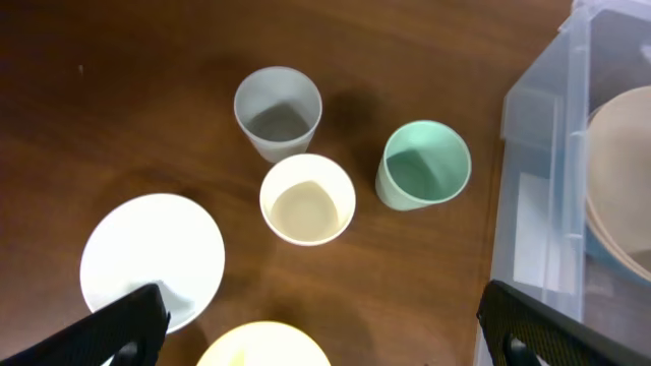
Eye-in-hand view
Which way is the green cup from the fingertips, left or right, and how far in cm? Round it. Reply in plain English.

Looks like 11 cm right.

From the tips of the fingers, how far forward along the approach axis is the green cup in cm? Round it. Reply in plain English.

About 26 cm, forward only.

